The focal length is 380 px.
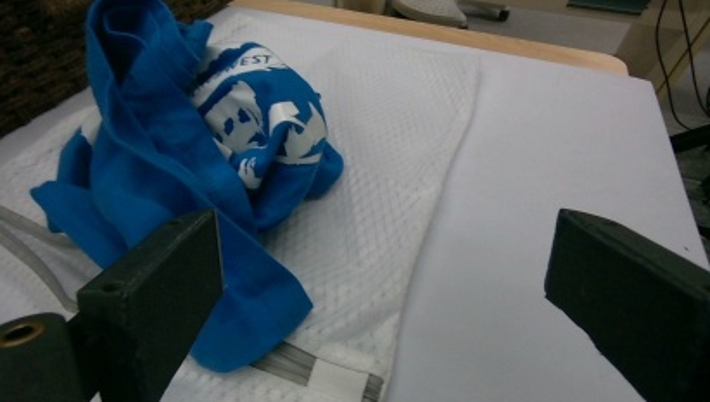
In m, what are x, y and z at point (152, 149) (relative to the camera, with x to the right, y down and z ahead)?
(-0.093, -0.024, 0.170)

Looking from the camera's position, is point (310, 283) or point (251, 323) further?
point (310, 283)

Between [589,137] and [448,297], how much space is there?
191mm

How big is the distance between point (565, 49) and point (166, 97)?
1.452ft

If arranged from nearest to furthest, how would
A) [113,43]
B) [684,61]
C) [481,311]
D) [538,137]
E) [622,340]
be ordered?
[622,340], [113,43], [481,311], [538,137], [684,61]

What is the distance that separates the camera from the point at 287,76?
187mm

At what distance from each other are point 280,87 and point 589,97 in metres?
0.28

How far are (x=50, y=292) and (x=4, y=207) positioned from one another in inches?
3.20

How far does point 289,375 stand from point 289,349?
12 millimetres

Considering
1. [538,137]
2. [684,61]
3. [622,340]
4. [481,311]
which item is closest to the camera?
[622,340]

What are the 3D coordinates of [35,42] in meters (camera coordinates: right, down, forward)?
(-0.245, -0.122, 0.282)

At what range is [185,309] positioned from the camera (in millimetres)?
76

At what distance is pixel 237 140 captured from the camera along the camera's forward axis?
0.626 ft

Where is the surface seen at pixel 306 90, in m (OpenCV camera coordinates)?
(-0.024, -0.056, 0.189)

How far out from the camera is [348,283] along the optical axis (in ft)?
0.65

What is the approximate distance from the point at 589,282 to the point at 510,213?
0.530 ft

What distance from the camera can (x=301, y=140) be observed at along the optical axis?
18.1cm

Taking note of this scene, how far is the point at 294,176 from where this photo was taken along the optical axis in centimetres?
18.9

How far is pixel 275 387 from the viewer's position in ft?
0.54

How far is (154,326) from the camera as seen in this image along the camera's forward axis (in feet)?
0.21

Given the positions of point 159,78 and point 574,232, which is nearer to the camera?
point 574,232

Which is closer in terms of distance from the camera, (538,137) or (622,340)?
(622,340)

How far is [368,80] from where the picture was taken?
1.117ft
